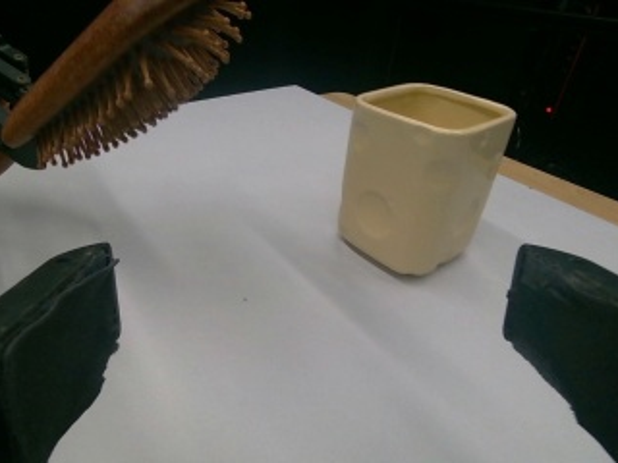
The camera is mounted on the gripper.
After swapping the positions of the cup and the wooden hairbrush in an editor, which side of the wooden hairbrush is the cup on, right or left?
left
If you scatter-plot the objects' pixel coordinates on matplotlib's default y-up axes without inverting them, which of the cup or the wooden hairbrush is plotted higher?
the cup
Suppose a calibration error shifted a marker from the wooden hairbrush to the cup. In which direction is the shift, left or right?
right
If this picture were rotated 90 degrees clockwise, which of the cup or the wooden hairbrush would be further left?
the cup
